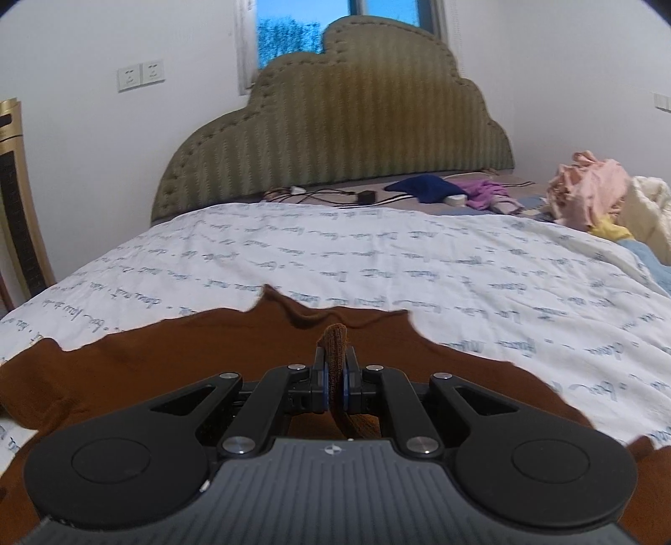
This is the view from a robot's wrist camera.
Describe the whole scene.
A black gripper is pinching a fold of brown fabric that is spread out on a bed with a white sheet covered in blue writing. Behind it are a padded headboard, a window and white walls, with a pile of colorful cloth off to the right. A tall gold and black object stands at the left edge.
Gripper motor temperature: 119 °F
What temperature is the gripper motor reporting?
The gripper motor is reporting 119 °F.
Camera distance of point (379,85)? Reply in plain English.
Roughly 112.7 cm from the viewpoint.
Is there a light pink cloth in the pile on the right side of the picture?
Yes, there is.
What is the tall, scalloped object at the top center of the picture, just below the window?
It is a padded headboard with a striped covering.
